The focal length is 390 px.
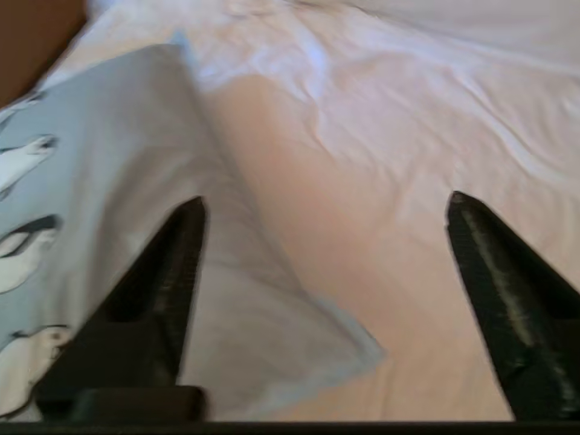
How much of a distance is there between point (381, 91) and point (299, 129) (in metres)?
0.165

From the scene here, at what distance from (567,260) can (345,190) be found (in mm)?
296

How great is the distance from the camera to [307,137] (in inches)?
24.50

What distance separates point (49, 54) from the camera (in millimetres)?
1742

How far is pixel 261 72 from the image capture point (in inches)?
28.26

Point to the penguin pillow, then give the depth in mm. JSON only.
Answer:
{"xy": [93, 180], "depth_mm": 368}

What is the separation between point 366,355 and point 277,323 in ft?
0.241

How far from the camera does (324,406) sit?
403mm

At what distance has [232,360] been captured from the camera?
0.308m

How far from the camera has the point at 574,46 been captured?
65.6 centimetres

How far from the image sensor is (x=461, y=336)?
430 mm

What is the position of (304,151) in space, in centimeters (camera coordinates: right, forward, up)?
(2.2, 60.6, 10.2)

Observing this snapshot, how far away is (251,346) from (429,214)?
12.89 inches

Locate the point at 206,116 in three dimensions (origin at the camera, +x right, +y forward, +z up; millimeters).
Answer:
(-109, 517, 132)

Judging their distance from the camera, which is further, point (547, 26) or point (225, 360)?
point (547, 26)

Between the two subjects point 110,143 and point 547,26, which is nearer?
point 110,143

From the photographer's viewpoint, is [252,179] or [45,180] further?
[252,179]

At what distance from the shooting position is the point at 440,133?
60.9 centimetres
